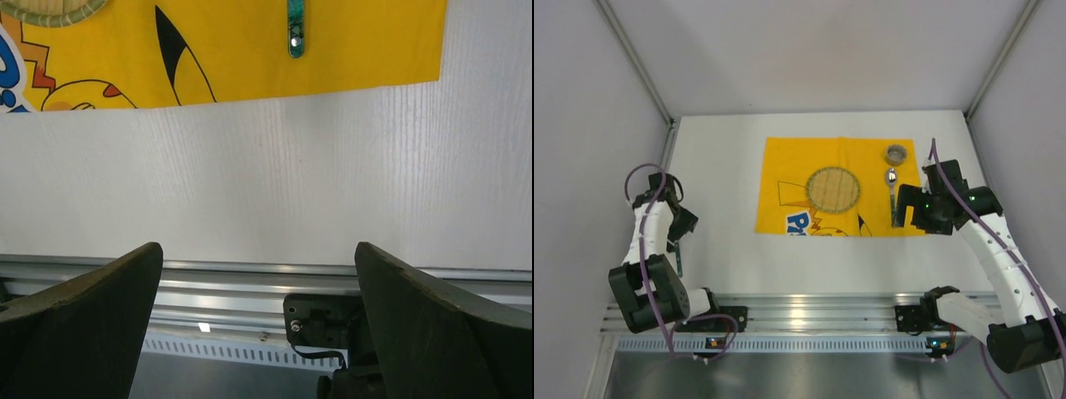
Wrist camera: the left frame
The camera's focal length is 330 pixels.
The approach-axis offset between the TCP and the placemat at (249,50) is 182 millimeters.
